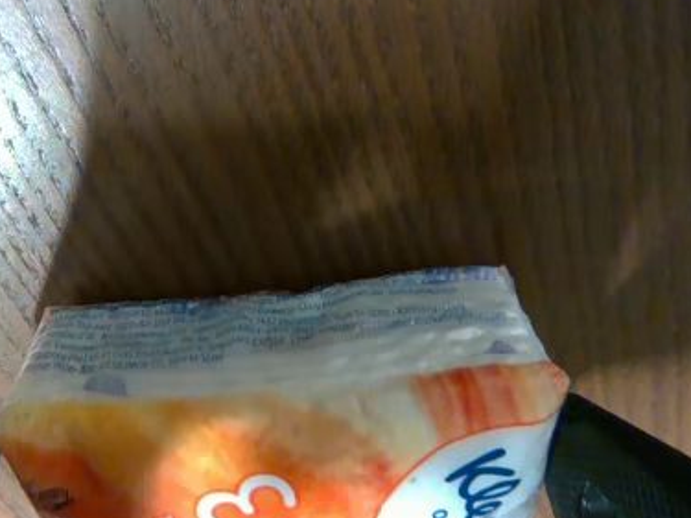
Operator: I'd like to know the vertical offset, gripper frame, from my fingers' line to the packet.
Robot: 0.017 m up
Operator: What's the sideways correction so the jaws line up with the packet?
Robot: 0.009 m right
